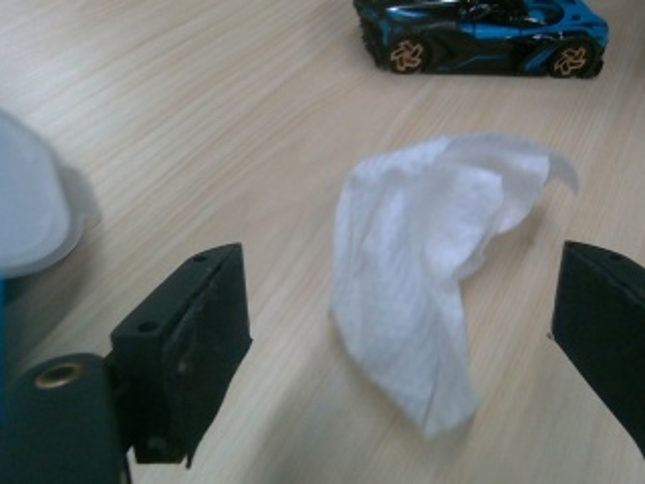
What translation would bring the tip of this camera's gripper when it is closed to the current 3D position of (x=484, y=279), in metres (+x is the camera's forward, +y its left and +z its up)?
(0.053, -0.044, -0.007)

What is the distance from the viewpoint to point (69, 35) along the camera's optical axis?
244 millimetres

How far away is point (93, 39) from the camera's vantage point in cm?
24.3

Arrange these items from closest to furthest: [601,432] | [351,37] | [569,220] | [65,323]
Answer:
[601,432]
[65,323]
[569,220]
[351,37]

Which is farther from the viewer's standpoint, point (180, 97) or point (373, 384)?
point (180, 97)

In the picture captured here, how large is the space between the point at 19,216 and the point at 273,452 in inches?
4.48

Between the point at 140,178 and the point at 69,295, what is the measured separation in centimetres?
5.5

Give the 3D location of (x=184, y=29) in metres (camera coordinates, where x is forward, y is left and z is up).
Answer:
(0.251, 0.076, 0.119)

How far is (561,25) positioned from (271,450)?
24.1cm

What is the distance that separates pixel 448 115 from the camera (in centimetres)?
21.5

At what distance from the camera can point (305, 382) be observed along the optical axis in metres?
0.144

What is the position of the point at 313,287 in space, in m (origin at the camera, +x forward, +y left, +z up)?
(0.163, 0.003, -0.017)

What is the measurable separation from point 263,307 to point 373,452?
6.1 centimetres

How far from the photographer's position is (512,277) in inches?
6.52

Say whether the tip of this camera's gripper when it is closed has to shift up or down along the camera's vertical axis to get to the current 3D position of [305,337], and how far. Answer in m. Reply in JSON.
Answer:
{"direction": "down", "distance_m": 0.026}

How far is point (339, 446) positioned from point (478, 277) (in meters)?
0.081

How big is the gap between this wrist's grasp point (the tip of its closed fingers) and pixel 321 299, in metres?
0.054

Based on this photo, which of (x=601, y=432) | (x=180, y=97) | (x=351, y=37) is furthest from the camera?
(x=351, y=37)

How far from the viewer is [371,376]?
0.141 m

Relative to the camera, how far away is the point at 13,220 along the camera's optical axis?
151mm

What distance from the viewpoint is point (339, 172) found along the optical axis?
19.4 centimetres

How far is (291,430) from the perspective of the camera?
0.447 ft

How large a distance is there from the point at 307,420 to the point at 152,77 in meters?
0.183

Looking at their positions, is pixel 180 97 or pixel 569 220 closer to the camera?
pixel 569 220

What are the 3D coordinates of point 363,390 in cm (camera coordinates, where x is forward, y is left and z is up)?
(14.3, -1.4, -4.9)

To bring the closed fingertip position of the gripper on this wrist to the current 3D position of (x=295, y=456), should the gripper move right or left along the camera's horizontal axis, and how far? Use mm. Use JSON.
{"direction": "left", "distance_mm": 27}

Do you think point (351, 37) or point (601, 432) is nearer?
point (601, 432)
